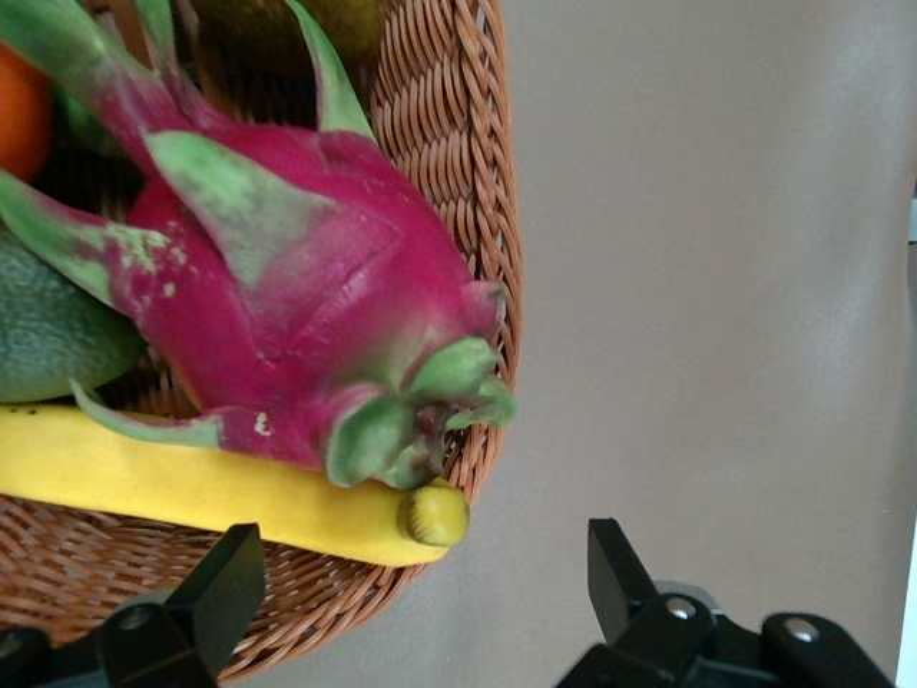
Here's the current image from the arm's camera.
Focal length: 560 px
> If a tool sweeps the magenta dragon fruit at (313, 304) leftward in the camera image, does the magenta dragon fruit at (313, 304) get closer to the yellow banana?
yes
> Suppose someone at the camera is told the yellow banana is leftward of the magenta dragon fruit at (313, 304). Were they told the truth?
yes
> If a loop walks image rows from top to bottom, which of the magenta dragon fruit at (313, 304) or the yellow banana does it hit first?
the magenta dragon fruit
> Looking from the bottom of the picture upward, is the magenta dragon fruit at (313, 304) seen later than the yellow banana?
yes
